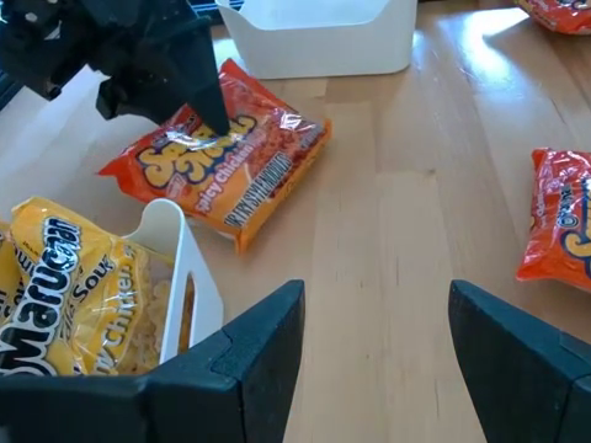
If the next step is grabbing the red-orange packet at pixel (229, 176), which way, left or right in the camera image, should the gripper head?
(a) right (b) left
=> b
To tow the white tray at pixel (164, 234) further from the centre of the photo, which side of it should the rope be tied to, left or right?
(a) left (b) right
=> a
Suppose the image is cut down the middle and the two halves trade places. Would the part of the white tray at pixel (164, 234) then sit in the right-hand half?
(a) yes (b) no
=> a
